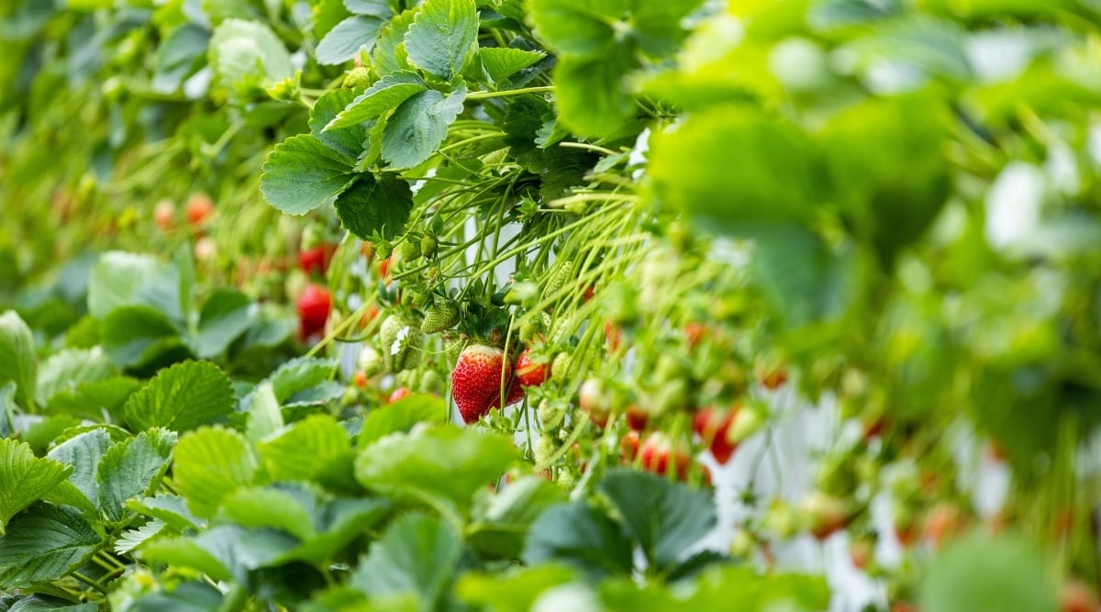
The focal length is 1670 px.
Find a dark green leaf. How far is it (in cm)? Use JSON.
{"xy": [660, 513], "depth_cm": 68.9}
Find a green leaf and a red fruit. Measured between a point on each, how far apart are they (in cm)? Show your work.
Green leaf: at (747, 166), depth ≈ 58.2 cm
Red fruit: at (479, 381), depth ≈ 89.9 cm
Difference in the image plane ≈ 13.9 cm
Depth difference = 89.9 - 58.2 = 31.7 cm
Total distance = √(difference in the image plane² + depth difference²) = √(13.9² + 31.7²) = 34.6 cm
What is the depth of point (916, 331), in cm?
56.2
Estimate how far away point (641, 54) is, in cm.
73.1
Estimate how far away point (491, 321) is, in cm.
91.8
